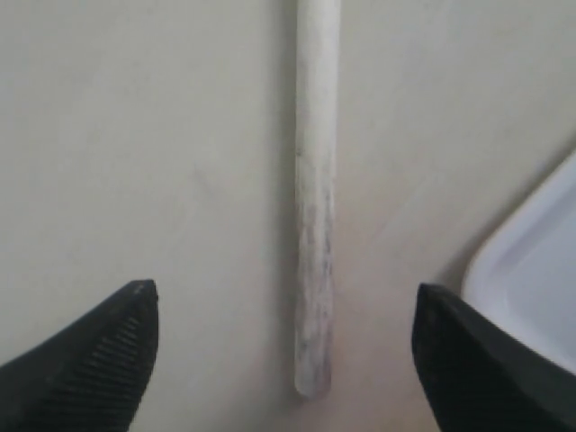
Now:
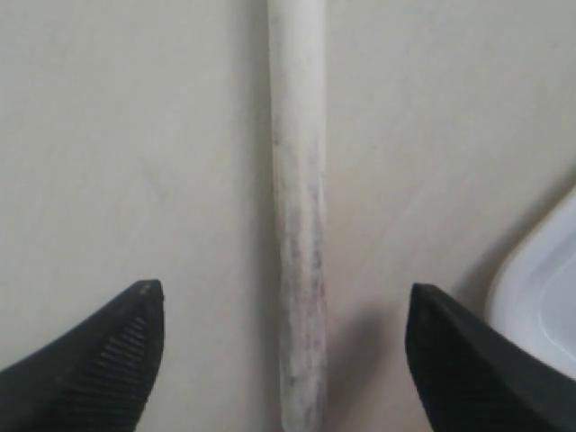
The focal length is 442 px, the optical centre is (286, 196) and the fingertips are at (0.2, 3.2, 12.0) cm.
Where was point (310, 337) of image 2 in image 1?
[321, 308]
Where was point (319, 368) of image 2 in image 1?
[326, 335]
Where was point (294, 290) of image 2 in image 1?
[309, 269]
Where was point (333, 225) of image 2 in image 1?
[340, 219]
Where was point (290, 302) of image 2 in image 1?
[305, 280]
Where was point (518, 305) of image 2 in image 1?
[487, 289]
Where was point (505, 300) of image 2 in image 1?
[476, 283]
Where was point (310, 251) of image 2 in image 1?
[322, 239]
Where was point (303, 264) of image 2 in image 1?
[316, 249]
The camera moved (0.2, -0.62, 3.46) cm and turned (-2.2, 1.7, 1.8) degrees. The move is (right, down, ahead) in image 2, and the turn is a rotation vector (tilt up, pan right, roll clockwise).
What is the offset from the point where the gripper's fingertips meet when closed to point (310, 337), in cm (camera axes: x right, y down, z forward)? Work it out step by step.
In image 1: (321, 308)
Lens distortion: small
Corrected for the turn = (321, 308) rotated by (2.2, -1.7, -1.8) degrees = (311, 289)
Shift in y = 289 − 337 = -48 px
Pixels from centre = 289 − 196 = 93 px
Depth = (focal length × move down − pixels from centre × move ahead) ÷ shift = (442 × (-0.62) − 93 × 3.46) ÷ (-48) = (-274.04 − 321.78) ÷ (-48) = -595.82 ÷ (-48) = 12.4 cm
Right of the camera = (x − centre x) × depth ÷ focal length = (310 − 286) × 12.4 ÷ 442 = 0.7 cm
Down from the camera = (y − centre y) × depth ÷ focal length = (337 − 196) × 12.4 ÷ 442 = 4.0 cm
From the fingertips = (right, down, depth) − fingertips = (0.7, 4.0, 12.4) − (0.2, 3.2, 12.0) = (0.5, 0.8, 0.4) cm
Between the fingers? yes
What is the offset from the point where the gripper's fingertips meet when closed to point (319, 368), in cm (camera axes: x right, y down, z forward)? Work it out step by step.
In image 1: (326, 335)
Lens distortion: small
Corrected for the turn = (326, 335) rotated by (2.2, -1.7, -1.8) degrees = (316, 315)
Shift in y = 315 − 368 = -53 px
Pixels from centre = 315 − 196 = 119 px
Depth = (focal length × move down − pixels from centre × move ahead) ÷ shift = (442 × (-0.62) − 119 × 3.46) ÷ (-53) = (-274.04 − 411.74) ÷ (-53) = -685.78 ÷ (-53) = 12.9 cm
Right of the camera = (x − centre x) × depth ÷ focal length = (319 − 286) × 12.9 ÷ 442 = 1.0 cm
Down from the camera = (y − centre y) × depth ÷ focal length = (368 − 196) × 12.9 ÷ 442 = 5.0 cm
From the fingertips = (right, down, depth) − fingertips = (1.0, 5.0, 12.9) − (0.2, 3.2, 12.0) = (0.8, 1.8, 0.9) cm
Between the fingers? no
